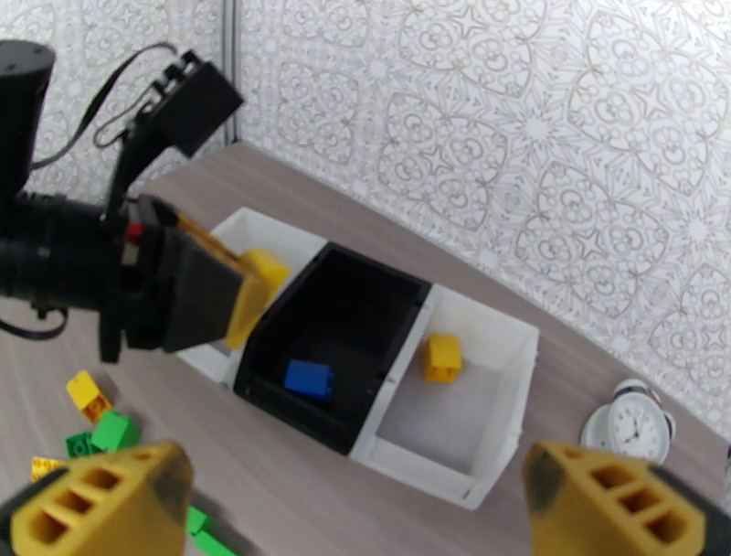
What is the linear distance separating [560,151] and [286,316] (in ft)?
1.21

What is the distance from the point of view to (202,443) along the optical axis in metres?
0.31

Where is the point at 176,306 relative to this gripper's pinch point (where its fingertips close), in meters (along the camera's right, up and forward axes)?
(-0.091, 0.037, 0.078)

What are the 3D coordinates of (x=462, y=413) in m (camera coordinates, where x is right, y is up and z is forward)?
(0.102, -0.134, 0.365)

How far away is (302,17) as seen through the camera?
0.51m

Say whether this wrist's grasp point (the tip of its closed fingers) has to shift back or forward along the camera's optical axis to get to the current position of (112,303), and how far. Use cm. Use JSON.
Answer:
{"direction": "forward", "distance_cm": 4.9}

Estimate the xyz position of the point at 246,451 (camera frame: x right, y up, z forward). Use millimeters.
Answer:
(-107, -155, 314)

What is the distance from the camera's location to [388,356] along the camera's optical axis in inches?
12.51

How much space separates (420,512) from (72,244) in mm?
327

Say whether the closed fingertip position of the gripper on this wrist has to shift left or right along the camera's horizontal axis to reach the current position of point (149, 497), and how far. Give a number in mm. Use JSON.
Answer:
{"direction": "left", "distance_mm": 52}

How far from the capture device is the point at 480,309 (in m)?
0.37

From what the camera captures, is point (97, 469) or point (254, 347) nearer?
point (97, 469)

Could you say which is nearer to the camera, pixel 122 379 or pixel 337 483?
pixel 337 483

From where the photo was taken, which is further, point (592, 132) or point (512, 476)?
point (592, 132)

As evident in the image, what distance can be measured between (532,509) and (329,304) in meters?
0.38

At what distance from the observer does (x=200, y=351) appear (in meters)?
0.34

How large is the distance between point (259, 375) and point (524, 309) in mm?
354

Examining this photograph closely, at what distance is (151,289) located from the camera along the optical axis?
0.16m

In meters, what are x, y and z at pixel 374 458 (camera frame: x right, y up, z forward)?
(0.010, -0.145, 0.292)

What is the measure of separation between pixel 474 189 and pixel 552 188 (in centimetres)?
11.4

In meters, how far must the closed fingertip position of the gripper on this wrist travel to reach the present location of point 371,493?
0.25

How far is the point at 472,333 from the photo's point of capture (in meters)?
0.39

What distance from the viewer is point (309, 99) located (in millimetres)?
602

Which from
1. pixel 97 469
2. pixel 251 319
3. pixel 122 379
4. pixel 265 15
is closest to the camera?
pixel 97 469

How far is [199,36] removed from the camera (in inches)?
22.65

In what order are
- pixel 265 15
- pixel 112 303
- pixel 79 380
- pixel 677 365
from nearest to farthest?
pixel 112 303 → pixel 79 380 → pixel 677 365 → pixel 265 15

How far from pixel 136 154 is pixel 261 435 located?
0.27 m
